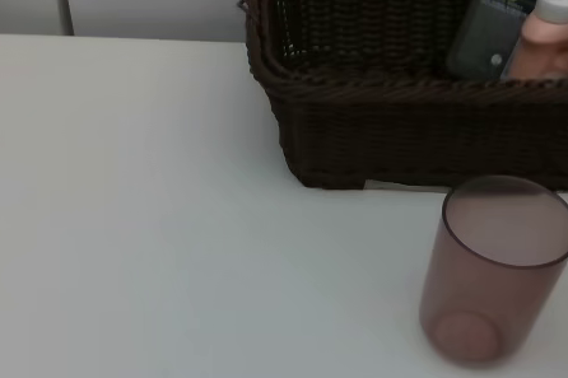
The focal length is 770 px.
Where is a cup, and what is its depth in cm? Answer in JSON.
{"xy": [496, 270], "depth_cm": 37.7}
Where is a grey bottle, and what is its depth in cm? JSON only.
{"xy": [485, 31], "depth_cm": 55.9}
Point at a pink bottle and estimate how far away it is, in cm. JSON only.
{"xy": [545, 36], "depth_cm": 49.3}
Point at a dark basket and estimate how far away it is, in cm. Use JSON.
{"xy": [459, 125], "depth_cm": 48.2}
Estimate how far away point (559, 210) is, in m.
0.402
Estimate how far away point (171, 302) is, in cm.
46.7
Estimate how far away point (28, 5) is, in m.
0.662
